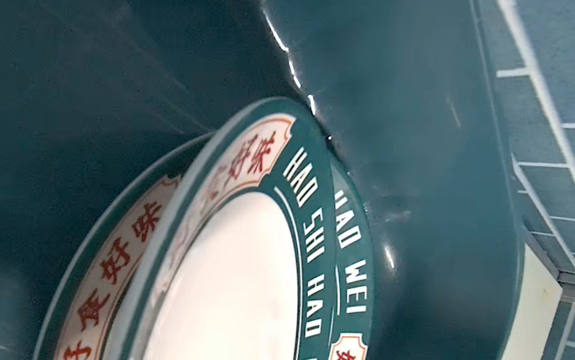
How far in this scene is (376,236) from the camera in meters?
0.249

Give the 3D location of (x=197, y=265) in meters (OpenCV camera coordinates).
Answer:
(-0.030, 0.027, 0.139)

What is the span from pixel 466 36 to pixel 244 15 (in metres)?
0.076

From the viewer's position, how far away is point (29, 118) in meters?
0.120

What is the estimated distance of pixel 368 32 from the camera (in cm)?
17.3

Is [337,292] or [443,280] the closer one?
[337,292]

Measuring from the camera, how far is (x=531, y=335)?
527mm

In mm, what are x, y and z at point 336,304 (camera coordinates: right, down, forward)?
(23, 58, 209)

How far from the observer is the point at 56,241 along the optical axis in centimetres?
12.8

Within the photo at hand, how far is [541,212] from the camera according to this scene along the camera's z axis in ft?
1.559

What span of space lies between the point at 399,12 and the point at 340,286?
11.0cm

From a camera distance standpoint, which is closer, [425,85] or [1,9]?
[1,9]

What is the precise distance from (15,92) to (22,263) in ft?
0.149

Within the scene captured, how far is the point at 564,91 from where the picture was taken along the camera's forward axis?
0.909ft

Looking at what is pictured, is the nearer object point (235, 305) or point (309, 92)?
point (235, 305)

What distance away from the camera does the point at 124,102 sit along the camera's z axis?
0.141 metres

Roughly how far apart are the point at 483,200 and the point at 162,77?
146 millimetres

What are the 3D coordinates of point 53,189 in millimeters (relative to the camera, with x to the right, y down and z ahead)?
(-71, 3, 126)

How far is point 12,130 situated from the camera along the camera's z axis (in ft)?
0.382

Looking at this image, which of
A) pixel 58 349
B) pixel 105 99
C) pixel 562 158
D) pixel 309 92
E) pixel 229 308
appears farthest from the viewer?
pixel 562 158

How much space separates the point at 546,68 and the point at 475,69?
0.384 feet

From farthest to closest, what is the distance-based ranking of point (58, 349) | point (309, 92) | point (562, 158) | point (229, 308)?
point (562, 158)
point (309, 92)
point (229, 308)
point (58, 349)

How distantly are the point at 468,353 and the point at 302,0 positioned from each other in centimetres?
18.1
